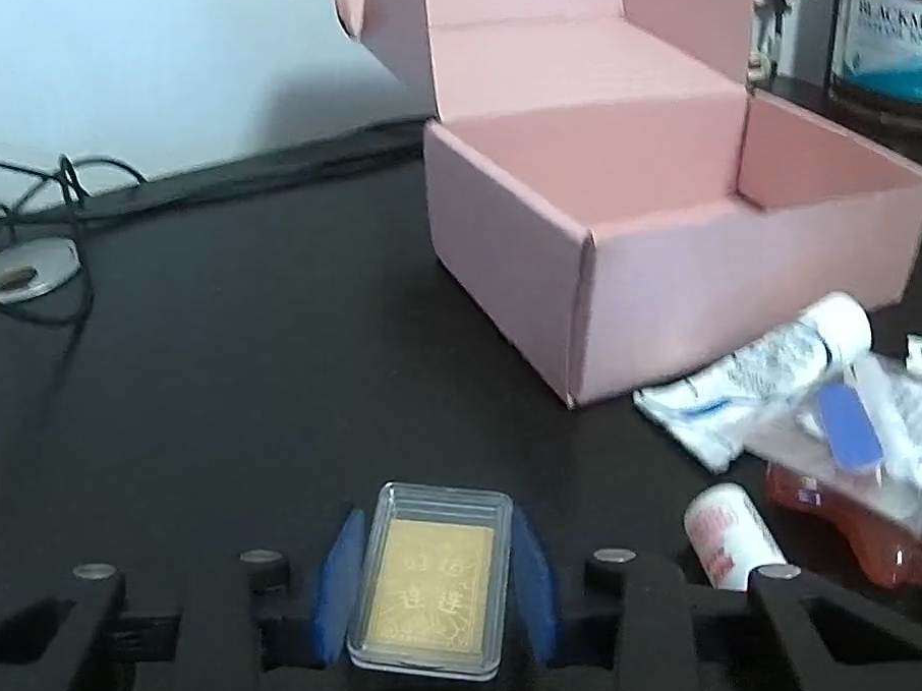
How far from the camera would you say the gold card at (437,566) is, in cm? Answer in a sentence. In this image, the depth of the gold card at (437,566) is roughly 13.8 centimeters.
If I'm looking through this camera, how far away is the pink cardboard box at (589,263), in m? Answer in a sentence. In camera coordinates, the pink cardboard box at (589,263) has a depth of 0.207 meters.
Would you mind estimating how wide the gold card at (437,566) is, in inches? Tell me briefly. Width-wise, the gold card at (437,566) comes in at 0.8 inches.
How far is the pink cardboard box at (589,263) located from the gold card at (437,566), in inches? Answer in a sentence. The distance of the pink cardboard box at (589,263) from the gold card at (437,566) is about 4.1 inches.
